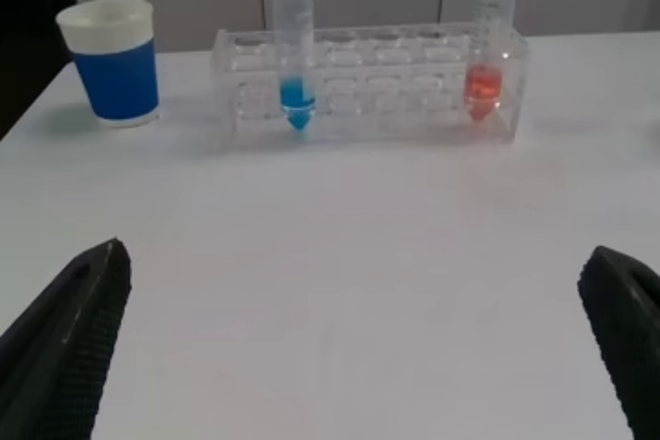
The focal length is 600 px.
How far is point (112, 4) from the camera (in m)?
0.51
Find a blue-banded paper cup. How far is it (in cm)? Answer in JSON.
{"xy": [109, 30], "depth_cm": 46.5}
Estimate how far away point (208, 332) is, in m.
0.32
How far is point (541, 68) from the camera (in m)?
0.58
